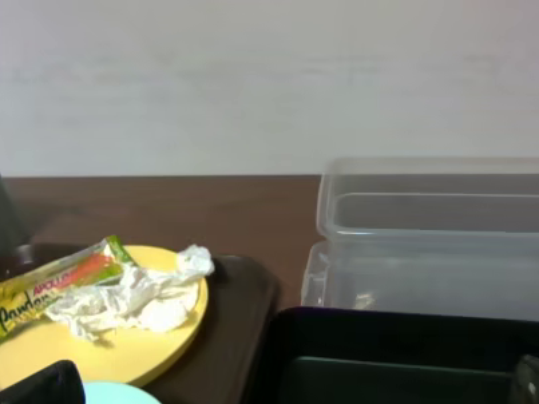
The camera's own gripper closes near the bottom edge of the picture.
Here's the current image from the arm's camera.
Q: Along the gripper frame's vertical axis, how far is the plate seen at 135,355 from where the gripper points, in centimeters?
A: 14.1 centimeters down.
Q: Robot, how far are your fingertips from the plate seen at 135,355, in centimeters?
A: Roughly 25.9 centimeters.
